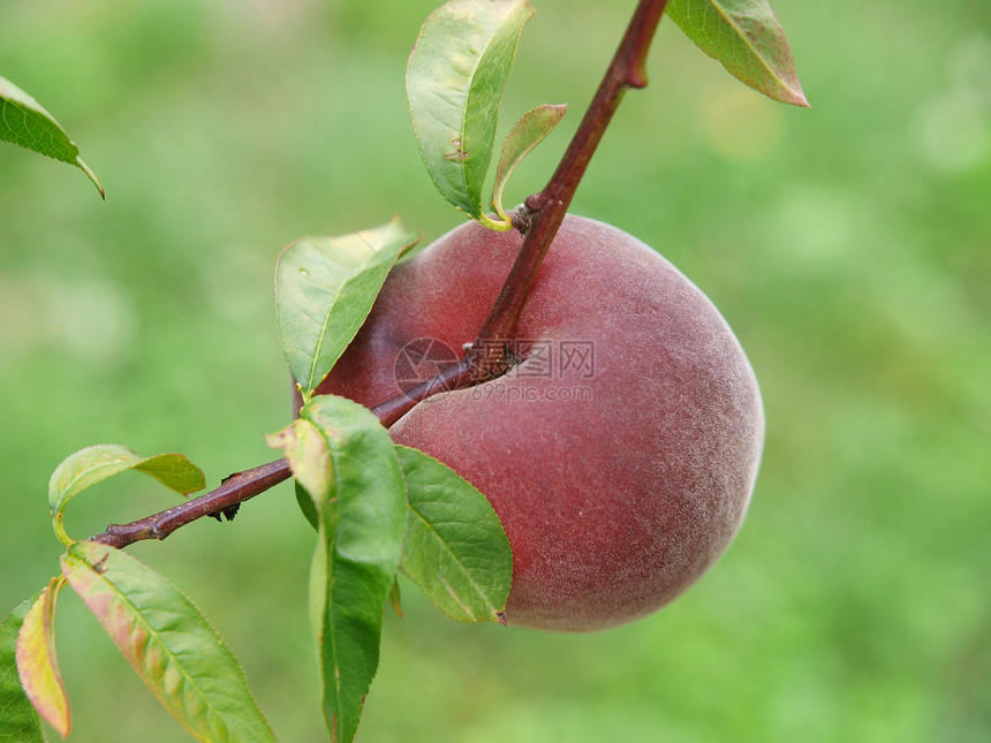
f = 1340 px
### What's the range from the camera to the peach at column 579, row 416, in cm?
20.4 cm

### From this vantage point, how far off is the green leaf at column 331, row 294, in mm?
221 mm

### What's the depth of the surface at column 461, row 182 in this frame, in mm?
203 mm

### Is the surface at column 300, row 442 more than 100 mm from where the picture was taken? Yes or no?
yes

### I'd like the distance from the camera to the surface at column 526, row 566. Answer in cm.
21.0 cm

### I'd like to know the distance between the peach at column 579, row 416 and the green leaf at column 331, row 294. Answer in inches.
1.9 in

